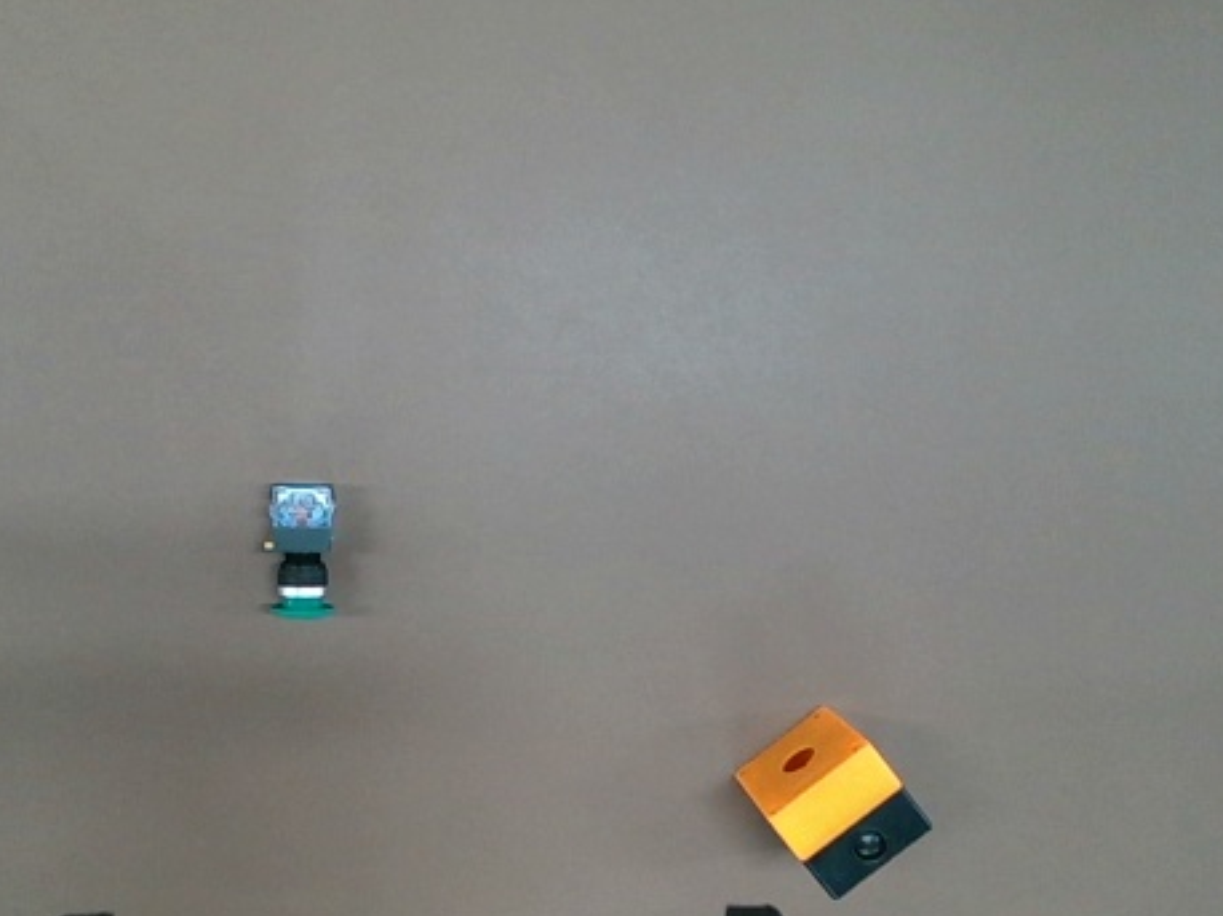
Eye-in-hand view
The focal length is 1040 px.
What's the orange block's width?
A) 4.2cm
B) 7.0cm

B) 7.0cm

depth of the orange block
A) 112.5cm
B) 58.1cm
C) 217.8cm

B) 58.1cm

